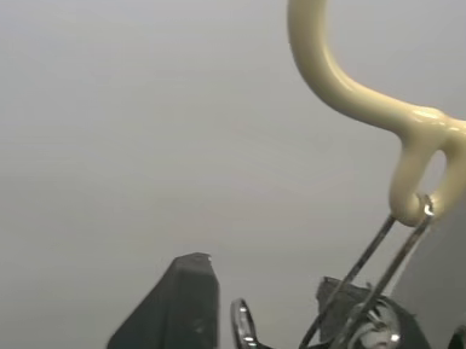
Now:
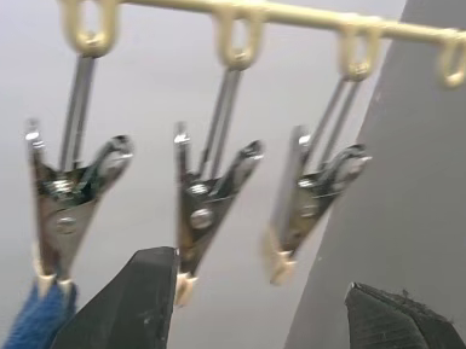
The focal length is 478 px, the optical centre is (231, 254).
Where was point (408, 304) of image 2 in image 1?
on the gripper
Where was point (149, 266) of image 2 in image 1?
on the gripper
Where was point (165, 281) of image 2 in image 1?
on the gripper
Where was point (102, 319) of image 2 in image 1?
on the gripper
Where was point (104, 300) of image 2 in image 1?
on the gripper
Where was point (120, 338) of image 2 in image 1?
on the gripper
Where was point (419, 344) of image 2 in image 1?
on the gripper
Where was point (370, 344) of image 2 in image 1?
on the gripper
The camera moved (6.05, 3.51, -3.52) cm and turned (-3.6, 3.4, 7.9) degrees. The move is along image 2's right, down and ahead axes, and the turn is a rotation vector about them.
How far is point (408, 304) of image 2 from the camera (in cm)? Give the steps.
Same point in image 1: it moves with the camera, so can't triangulate
Depth ≈ 8.7 cm
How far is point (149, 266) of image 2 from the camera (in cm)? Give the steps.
Same point in image 1: it moves with the camera, so can't triangulate
Depth ≈ 8.7 cm
